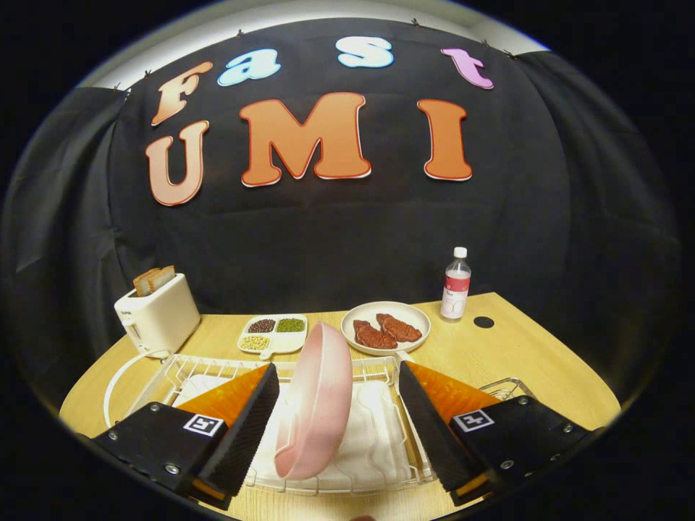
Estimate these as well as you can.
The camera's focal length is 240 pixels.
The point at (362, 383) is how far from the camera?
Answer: about 320 mm
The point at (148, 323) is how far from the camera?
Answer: about 320 mm
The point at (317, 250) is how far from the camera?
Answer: about 625 mm
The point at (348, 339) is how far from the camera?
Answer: about 428 mm
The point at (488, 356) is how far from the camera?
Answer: about 360 mm
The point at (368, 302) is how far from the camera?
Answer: about 669 mm
